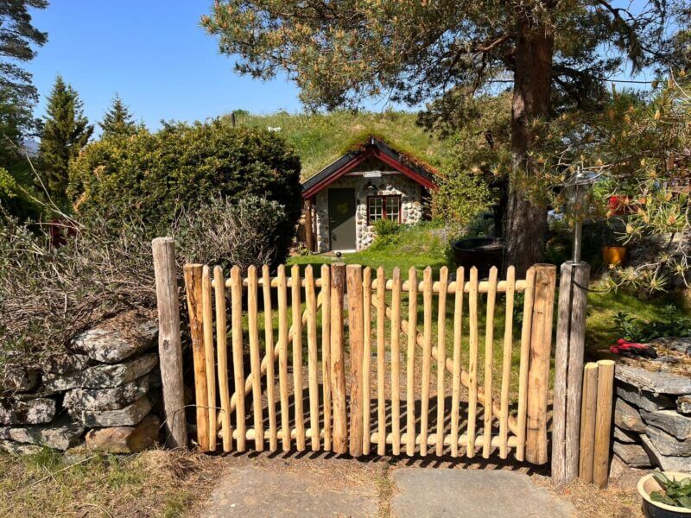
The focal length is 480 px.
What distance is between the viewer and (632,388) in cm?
319

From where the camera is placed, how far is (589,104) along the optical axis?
7.59m

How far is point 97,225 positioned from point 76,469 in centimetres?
238

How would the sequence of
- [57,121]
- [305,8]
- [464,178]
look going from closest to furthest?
[305,8]
[464,178]
[57,121]

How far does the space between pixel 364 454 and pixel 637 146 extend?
9.30ft

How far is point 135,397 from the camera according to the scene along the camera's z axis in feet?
11.3

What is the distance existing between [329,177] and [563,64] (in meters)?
8.60

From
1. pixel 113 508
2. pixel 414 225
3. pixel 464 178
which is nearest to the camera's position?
pixel 113 508

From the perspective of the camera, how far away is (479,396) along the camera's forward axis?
356 cm

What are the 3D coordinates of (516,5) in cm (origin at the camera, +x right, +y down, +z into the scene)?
(169, -249, 477)

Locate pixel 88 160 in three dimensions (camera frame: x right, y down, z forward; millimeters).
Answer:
(-3648, -1404, 6883)

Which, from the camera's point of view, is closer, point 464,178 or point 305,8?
point 305,8

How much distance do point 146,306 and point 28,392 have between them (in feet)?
3.34

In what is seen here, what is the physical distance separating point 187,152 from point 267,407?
12.7 feet

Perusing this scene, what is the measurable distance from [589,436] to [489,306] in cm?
112

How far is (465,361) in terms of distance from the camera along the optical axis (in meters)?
5.70

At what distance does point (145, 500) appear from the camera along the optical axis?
10.3ft

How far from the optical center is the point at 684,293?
7.91m

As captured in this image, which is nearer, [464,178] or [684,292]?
[684,292]

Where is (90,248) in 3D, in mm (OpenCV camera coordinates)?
(-2151, -91, 4086)

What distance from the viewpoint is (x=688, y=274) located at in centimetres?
833

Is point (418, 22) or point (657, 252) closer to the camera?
point (418, 22)

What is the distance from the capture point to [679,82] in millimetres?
3137
